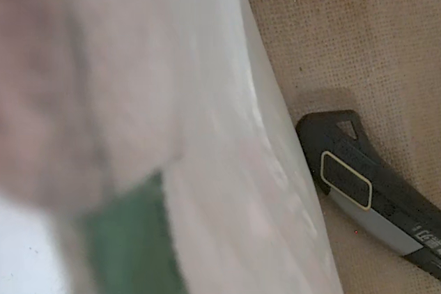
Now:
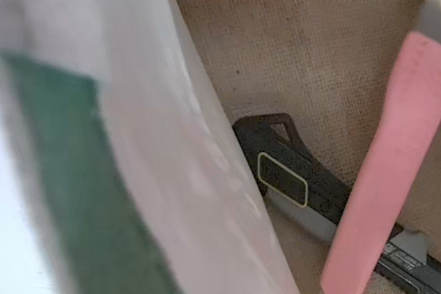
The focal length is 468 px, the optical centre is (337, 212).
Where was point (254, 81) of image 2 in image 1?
[317, 79]
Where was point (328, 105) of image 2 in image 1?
[393, 107]
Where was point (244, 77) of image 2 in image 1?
[307, 75]
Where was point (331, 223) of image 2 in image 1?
[395, 227]
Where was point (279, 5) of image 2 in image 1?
[344, 1]
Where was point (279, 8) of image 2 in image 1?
[344, 3]
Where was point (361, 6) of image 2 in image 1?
[431, 4]
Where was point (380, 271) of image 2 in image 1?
out of view
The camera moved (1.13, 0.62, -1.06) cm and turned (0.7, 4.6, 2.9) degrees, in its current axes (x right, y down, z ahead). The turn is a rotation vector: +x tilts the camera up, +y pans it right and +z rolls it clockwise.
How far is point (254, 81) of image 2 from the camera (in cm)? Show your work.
In image 1: (317, 79)
Lens distortion: small, but non-square pixels can throw off triangulation
Depth ≈ 25.7 cm
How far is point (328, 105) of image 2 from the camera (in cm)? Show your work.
In image 1: (393, 107)
Lens distortion: small, but non-square pixels can throw off triangulation
Depth ≈ 26.7 cm
